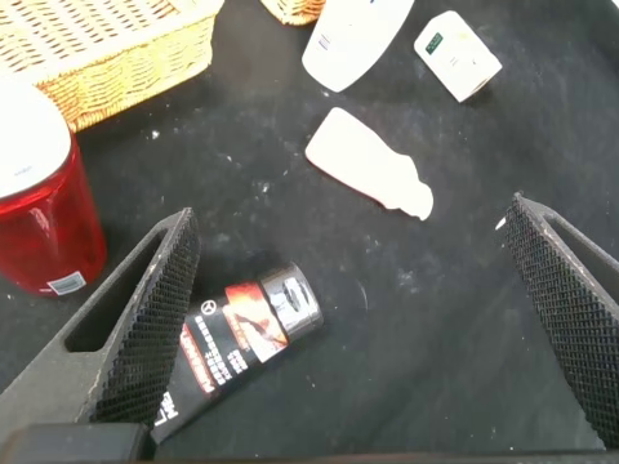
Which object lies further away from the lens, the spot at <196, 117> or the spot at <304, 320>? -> The spot at <196, 117> is farther.
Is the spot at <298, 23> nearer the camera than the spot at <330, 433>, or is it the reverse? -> It looks like the spot at <330, 433> is nearer.
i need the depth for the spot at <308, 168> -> Somewhere near 13.8 inches.
